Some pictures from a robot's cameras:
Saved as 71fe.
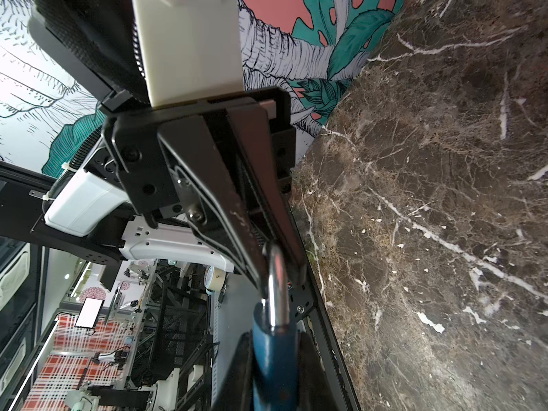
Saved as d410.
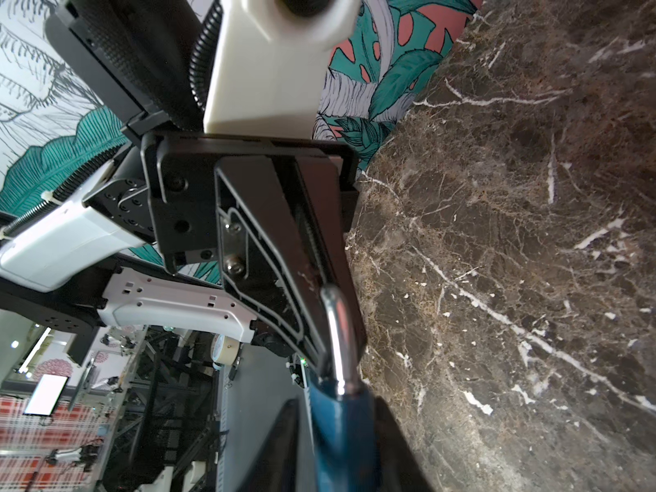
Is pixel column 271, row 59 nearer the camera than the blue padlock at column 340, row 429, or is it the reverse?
The blue padlock at column 340, row 429
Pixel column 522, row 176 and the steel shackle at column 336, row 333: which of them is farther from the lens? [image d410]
Pixel column 522, row 176
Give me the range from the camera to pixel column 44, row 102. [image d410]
Roughly 49 centimeters
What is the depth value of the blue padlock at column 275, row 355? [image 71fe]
Roughly 7 centimeters
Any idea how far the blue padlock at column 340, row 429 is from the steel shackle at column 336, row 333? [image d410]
Roughly 2 centimeters
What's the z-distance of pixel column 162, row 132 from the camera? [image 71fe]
Roughly 10 centimeters
